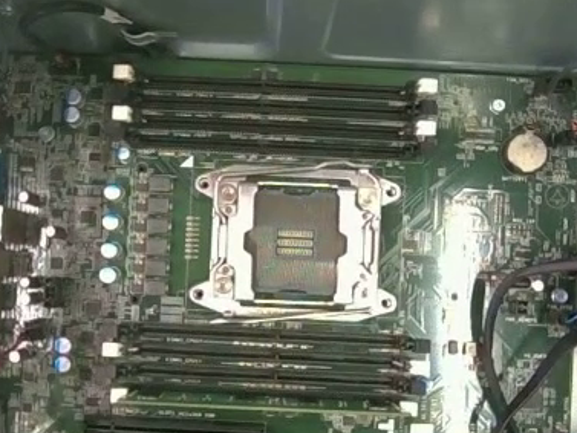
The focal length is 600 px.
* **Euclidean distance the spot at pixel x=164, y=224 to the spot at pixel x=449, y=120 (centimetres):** 15
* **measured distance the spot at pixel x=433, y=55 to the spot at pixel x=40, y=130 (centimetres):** 20
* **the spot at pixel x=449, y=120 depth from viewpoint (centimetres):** 31
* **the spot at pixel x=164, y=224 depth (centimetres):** 30
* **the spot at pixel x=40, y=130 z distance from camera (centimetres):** 31
